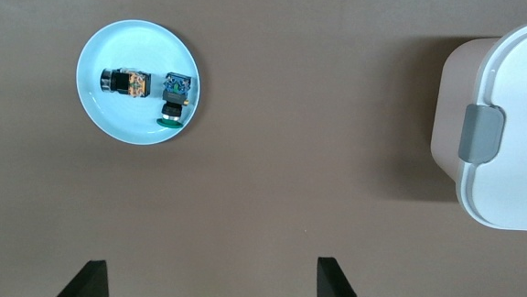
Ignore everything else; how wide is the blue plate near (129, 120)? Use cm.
18.4 cm

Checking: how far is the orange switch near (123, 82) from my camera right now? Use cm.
50.6 cm

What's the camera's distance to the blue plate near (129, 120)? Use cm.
55.0 cm

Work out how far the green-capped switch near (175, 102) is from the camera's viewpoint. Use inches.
20.2 in

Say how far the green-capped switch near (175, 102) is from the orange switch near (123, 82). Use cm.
7.9 cm

